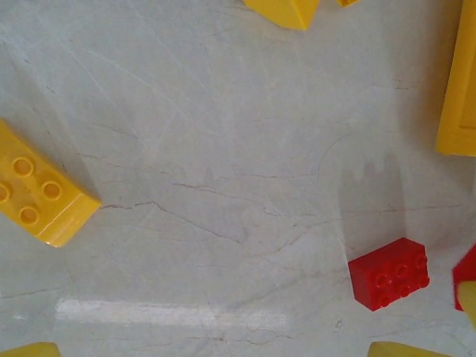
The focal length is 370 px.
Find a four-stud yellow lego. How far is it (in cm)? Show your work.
Position in the image: (3, 169)
Edge pixels: (3, 213), (48, 160)
Apparent size = √((48 − 3)² + (213 − 160)²) = 70 px
Actual size ≈ 3.2 cm
Distance from the camera = focal length × actual size / apparent size = 370 × 3.2 / 70 = 16.9 cm
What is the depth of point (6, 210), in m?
0.168
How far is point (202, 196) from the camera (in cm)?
21.2
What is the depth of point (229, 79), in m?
0.200
